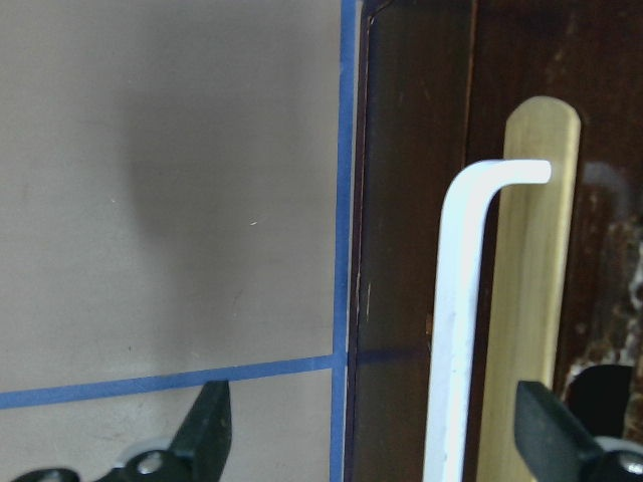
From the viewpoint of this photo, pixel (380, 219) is 28 cm away.
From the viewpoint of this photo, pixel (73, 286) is 27 cm away.
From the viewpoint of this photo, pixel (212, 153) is 28 cm away.
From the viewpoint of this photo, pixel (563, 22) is 15 cm away.
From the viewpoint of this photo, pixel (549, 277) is 15 cm away.
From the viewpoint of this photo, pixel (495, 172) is 14 cm away.
